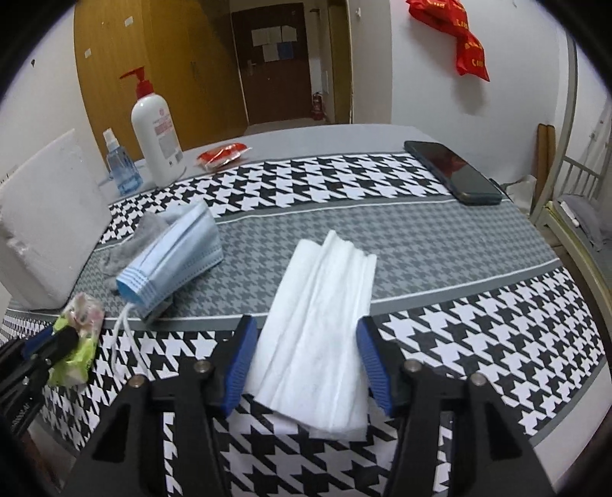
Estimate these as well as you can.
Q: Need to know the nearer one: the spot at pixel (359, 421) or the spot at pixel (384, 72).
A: the spot at pixel (359, 421)
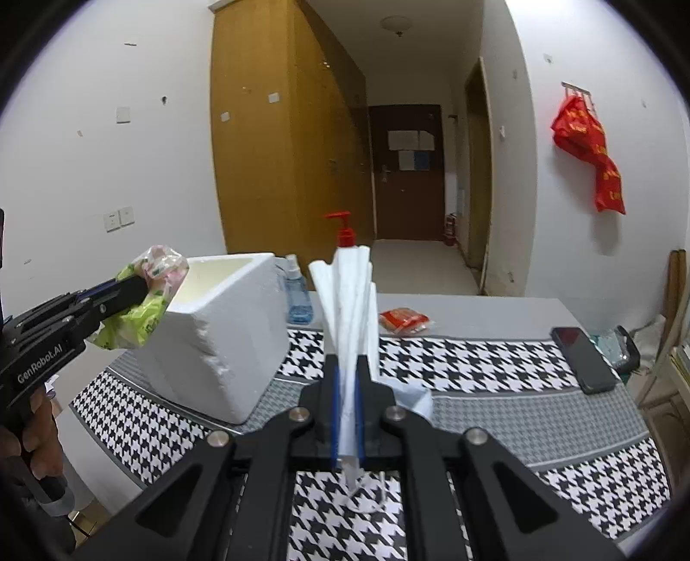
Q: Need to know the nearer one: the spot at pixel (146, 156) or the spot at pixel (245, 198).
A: the spot at pixel (146, 156)
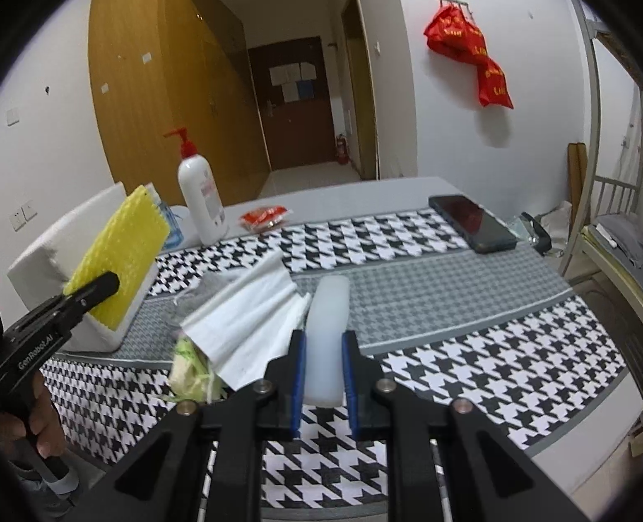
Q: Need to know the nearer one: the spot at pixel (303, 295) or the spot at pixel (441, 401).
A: the spot at pixel (441, 401)
